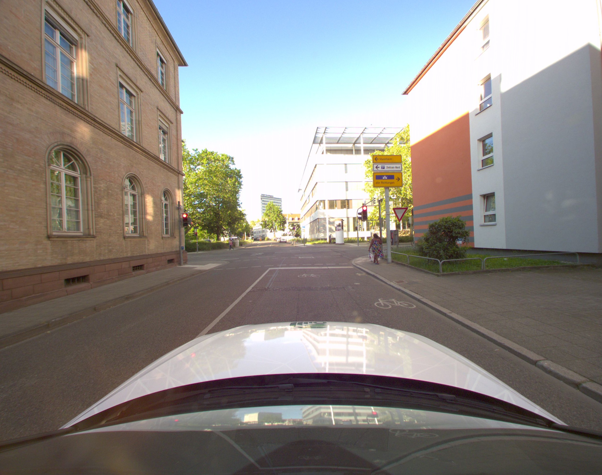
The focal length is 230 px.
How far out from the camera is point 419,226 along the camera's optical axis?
16.6m

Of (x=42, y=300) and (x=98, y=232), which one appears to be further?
(x=98, y=232)

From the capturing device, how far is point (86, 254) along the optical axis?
297 inches

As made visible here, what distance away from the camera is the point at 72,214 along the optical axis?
24.6 feet

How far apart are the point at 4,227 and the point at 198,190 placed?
25930 millimetres

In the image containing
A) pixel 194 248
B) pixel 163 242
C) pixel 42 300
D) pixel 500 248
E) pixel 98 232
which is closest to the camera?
pixel 42 300

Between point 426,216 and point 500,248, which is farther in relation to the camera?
point 426,216

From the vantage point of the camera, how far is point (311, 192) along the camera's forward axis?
57.9 m

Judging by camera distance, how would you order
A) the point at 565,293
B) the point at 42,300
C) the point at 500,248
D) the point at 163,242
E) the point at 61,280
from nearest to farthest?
the point at 565,293 < the point at 42,300 < the point at 61,280 < the point at 500,248 < the point at 163,242

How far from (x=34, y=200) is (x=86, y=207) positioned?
1792 mm

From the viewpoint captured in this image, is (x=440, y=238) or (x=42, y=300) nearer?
(x=42, y=300)

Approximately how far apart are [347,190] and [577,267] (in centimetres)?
4164

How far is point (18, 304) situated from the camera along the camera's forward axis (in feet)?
17.9

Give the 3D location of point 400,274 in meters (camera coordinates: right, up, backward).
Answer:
(3.54, -1.41, -8.31)

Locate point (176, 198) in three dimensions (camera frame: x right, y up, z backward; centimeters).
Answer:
(-814, 235, -1421)

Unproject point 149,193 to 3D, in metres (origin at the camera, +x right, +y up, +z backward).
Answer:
(-7.85, 2.14, -11.34)

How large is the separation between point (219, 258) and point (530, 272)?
19.0 metres

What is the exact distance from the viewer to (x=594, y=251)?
7.28 meters

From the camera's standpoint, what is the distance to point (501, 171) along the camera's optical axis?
1021 centimetres

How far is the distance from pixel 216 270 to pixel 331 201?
141ft

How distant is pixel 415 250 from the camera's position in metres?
11.7

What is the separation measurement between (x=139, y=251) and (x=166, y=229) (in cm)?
361

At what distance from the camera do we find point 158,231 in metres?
12.0
